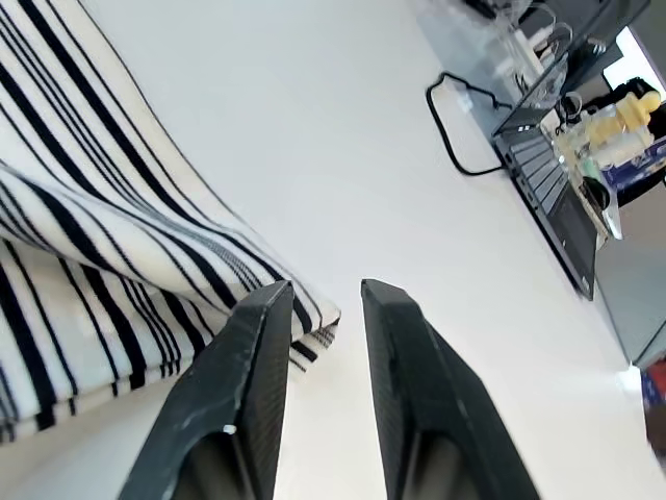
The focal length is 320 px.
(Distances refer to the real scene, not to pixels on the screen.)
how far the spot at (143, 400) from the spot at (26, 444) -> Roughly 2.7 cm
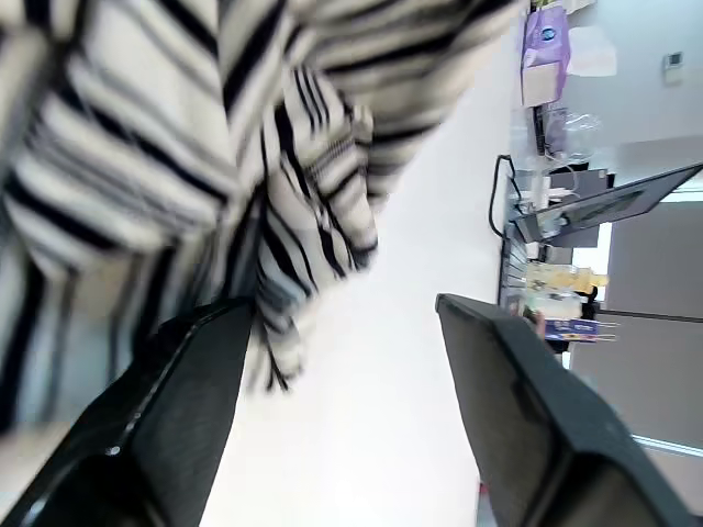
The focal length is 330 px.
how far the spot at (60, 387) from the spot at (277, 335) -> Roughly 5.2 cm
